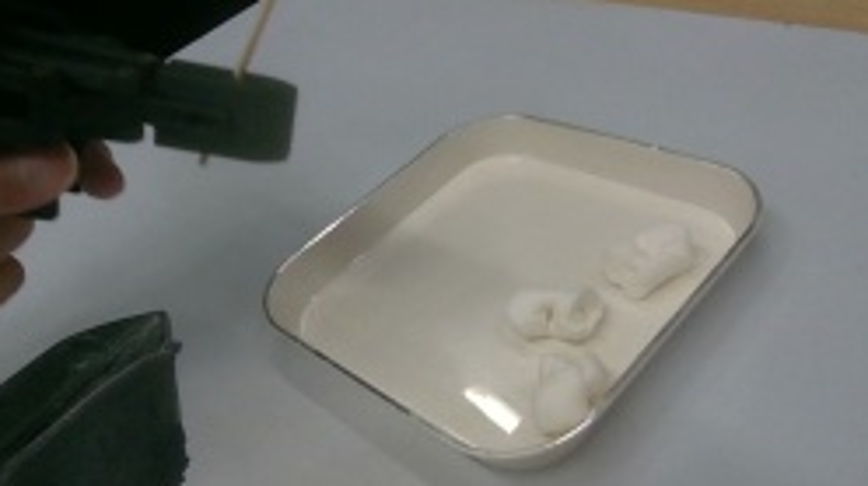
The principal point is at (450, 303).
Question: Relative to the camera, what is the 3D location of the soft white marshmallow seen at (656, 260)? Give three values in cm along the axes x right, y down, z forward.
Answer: (7.2, -1.5, 26.6)

